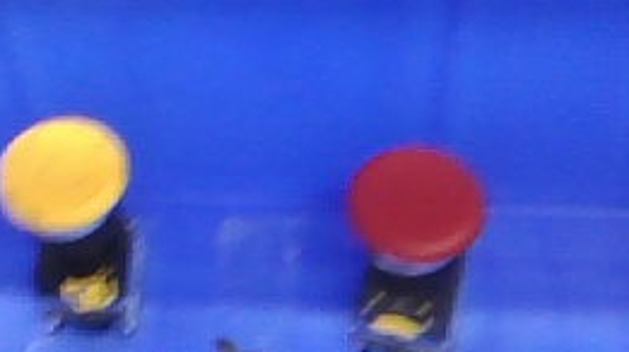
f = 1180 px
Q: 2 cm wide hole, the red cap at (415, 203) pass or not
A: Nope.
Q: What's the camera's distance to the yellow cap at (63, 174)? (in centimeters) Just the number.
A: 35
Q: Quick one: depth of the red cap at (415, 203)? (in centimeters) Just the number.
A: 33
